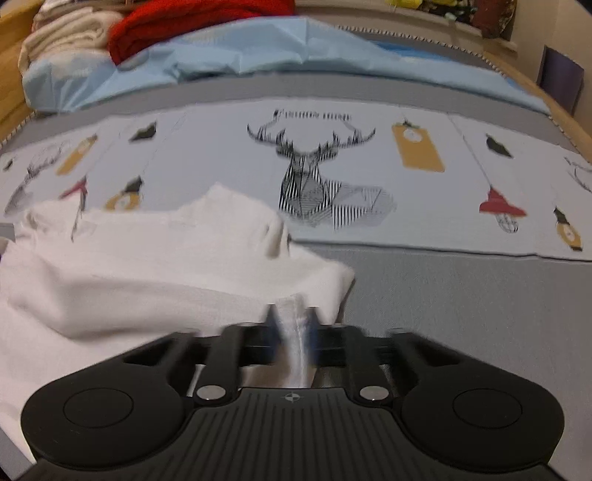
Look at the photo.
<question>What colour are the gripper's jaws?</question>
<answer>Black</answer>
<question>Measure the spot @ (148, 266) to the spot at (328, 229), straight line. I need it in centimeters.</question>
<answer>Roughly 16.3 cm.</answer>
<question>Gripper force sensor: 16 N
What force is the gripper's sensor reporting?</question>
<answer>The gripper's force sensor is reporting 16 N.</answer>
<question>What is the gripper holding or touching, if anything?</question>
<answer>White cloth</answer>
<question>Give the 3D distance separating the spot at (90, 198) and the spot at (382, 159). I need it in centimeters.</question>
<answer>Roughly 40.4 cm.</answer>
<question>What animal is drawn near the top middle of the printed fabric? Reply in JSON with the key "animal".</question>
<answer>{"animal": "deer"}</answer>
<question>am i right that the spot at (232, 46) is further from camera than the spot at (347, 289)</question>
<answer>Yes.</answer>
